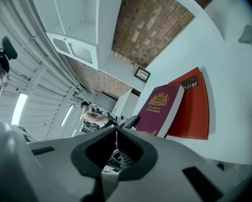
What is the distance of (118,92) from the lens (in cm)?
189.2

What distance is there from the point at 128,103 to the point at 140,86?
0.444 m

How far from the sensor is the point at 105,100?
2.537m

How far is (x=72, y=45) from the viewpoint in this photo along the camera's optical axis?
0.396 m

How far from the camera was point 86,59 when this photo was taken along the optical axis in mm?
534

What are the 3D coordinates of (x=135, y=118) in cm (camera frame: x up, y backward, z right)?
(-7.0, -27.5, 3.9)

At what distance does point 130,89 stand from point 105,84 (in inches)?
32.19

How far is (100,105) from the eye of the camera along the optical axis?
2469 millimetres

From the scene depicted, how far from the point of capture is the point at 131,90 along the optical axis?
130.4 centimetres

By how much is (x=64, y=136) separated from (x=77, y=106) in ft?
7.017

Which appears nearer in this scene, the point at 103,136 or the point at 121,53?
the point at 103,136

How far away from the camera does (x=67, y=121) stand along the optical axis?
3.278 m

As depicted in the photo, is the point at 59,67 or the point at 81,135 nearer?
the point at 81,135

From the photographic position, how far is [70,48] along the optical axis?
0.429m

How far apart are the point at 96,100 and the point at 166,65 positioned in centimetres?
246.5

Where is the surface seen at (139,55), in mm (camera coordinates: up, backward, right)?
(483, -660, 147)

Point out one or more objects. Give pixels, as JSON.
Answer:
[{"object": "red book", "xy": [195, 110]}, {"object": "maroon book", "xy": [158, 110]}]

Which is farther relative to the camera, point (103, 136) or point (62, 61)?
point (62, 61)
